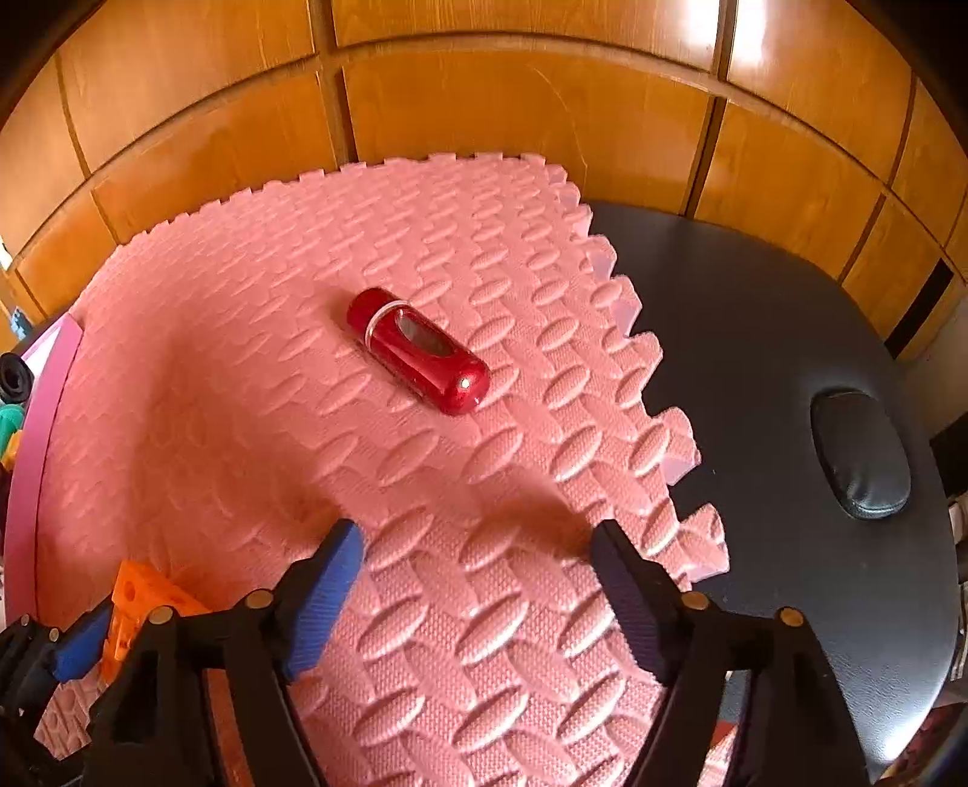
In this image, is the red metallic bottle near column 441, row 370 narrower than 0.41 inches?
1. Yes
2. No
2. No
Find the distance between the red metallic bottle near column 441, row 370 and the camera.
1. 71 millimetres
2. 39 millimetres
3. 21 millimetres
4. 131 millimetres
4. 131 millimetres
